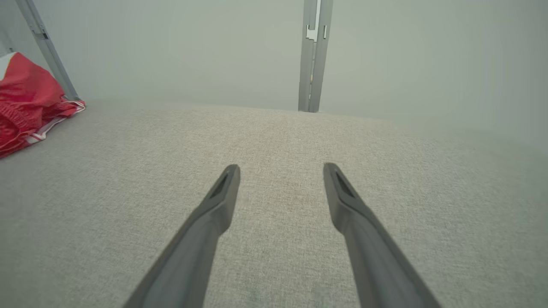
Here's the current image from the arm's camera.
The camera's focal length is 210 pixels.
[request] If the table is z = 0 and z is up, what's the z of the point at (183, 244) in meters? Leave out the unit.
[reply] 0.121
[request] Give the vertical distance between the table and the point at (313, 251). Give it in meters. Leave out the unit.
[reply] 0.000
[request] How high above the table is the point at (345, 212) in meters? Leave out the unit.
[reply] 0.117
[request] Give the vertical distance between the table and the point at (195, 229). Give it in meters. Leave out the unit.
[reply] 0.119
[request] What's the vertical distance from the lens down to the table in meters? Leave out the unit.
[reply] 0.183
